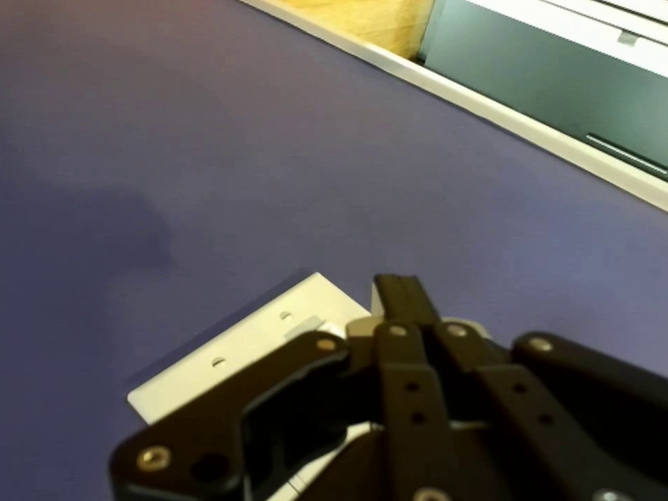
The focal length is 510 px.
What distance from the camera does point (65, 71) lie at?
436 mm

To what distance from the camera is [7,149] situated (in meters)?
0.33

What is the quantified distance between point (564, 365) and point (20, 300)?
23.7 centimetres

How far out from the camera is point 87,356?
8.81 inches

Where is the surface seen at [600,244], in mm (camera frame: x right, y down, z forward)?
(207, -5, 410)

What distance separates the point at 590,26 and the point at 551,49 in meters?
0.15

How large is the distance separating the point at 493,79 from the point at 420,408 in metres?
2.25

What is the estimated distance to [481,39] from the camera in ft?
6.83

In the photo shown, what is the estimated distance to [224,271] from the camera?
0.940ft

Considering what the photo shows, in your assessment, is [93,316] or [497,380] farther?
[93,316]

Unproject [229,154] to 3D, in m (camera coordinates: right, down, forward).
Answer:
(-0.081, -0.074, 0.388)

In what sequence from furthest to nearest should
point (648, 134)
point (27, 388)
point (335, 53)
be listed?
point (648, 134) → point (335, 53) → point (27, 388)

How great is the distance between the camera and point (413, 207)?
38.9 cm

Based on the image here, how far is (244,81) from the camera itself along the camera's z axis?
1.661 feet

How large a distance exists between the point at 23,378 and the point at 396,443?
192 mm

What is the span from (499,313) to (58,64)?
1.382 feet

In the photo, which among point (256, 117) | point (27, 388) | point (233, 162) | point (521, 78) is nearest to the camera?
point (27, 388)

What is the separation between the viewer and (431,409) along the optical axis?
9.2 centimetres

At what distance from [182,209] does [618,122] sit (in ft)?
6.45

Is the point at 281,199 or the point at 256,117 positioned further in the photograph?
the point at 256,117

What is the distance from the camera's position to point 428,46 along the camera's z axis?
2.28 m

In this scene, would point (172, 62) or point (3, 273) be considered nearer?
point (3, 273)

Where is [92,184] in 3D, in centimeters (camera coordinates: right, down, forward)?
(-15.6, -4.2, 32.1)
